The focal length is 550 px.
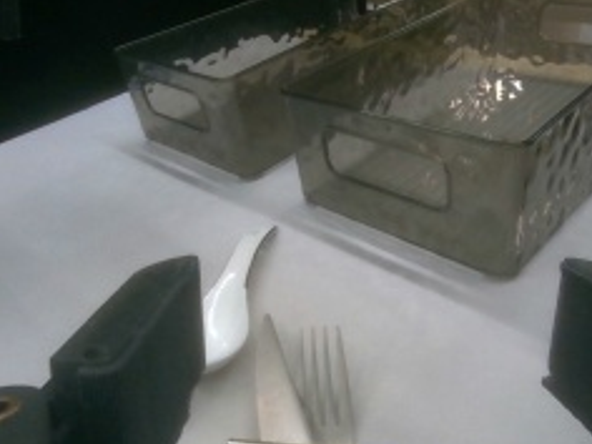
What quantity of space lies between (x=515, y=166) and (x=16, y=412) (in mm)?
215

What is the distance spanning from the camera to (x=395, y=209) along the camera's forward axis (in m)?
0.298

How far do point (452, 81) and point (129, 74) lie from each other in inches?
10.26

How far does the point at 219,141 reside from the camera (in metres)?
0.396

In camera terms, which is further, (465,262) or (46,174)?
(46,174)

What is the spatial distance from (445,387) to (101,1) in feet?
2.226

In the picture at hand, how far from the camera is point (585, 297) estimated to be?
0.273 ft

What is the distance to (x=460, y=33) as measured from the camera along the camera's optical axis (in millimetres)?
433

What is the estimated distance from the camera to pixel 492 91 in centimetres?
45.7

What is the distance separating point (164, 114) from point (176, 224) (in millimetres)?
115

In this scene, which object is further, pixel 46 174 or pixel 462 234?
pixel 46 174

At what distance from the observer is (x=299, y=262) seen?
1.017ft

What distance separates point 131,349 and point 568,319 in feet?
0.225

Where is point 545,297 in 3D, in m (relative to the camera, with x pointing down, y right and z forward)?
(0.036, 0.121, 0.255)

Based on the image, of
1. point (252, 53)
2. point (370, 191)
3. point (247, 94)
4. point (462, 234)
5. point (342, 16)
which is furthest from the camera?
point (342, 16)

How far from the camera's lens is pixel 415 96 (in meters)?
0.414

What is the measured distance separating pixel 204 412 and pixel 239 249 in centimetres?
10.2

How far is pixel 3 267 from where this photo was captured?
0.356 m

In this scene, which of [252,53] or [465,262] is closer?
[465,262]

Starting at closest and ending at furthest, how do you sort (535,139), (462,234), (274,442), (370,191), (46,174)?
(274,442)
(535,139)
(462,234)
(370,191)
(46,174)

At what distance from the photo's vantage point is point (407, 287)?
0.911ft

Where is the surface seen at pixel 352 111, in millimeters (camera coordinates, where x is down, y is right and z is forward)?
(-57, 29, 283)

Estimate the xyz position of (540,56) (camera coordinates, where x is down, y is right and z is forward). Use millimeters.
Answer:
(-141, 209, 460)
